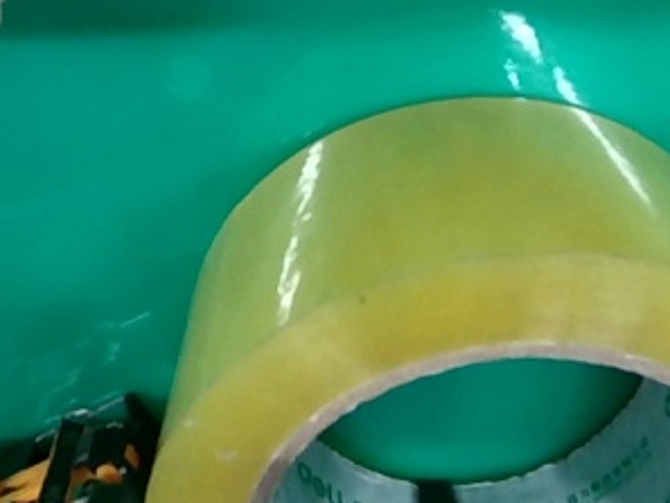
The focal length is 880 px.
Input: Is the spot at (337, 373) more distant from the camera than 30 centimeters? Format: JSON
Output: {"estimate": false}
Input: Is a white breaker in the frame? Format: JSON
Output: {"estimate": false}
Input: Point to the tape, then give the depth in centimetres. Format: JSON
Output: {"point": [506, 228], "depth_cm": 11.4}
